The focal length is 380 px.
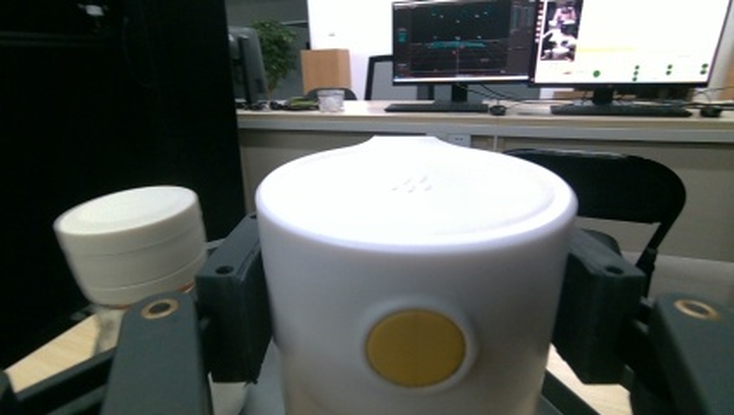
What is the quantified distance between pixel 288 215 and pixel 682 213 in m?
1.68

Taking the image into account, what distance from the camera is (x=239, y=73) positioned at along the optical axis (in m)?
2.01

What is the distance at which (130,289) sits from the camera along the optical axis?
155 millimetres

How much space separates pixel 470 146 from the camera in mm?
1444

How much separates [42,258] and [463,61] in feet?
5.73

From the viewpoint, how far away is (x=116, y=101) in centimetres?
140.6

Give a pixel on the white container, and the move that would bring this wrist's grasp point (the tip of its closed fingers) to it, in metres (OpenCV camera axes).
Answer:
(416, 286), offset (-0.001, 0.006, -0.054)

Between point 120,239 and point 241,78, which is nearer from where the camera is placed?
point 120,239

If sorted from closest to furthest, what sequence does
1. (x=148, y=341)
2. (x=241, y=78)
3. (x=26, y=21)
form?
(x=148, y=341)
(x=26, y=21)
(x=241, y=78)

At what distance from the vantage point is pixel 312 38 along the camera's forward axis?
411.2 centimetres

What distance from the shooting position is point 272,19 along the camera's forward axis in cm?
404.6

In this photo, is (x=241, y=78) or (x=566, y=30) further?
(x=241, y=78)

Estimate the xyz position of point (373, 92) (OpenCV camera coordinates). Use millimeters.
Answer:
(40, -719, 2354)

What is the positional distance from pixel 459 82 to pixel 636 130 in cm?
72.4

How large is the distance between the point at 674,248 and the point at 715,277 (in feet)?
0.52

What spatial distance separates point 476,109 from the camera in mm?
1542

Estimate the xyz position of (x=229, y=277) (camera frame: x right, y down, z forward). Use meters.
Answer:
(-0.027, 0.014, 0.073)

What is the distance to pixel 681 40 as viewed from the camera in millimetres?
1315
